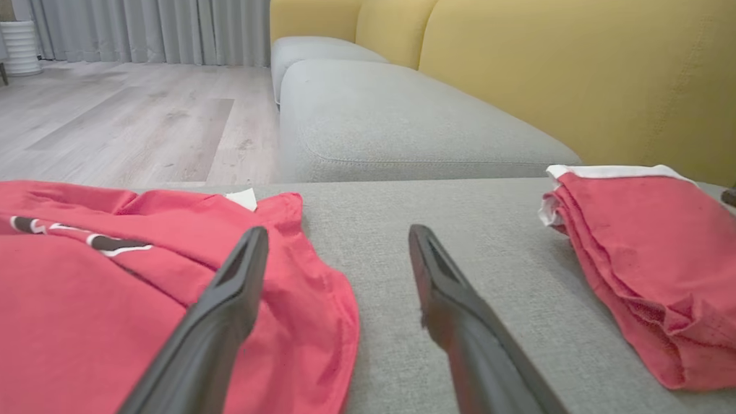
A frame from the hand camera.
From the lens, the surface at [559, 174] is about 27 centimeters away.
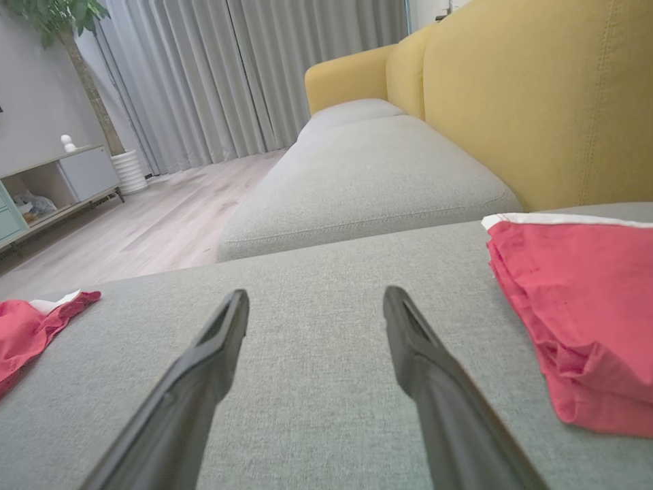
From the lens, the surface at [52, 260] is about 180 centimeters away.
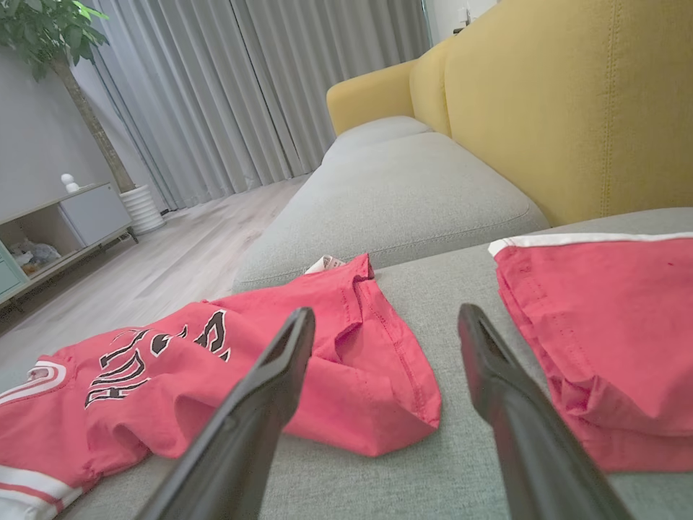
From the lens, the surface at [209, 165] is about 374 centimeters away.
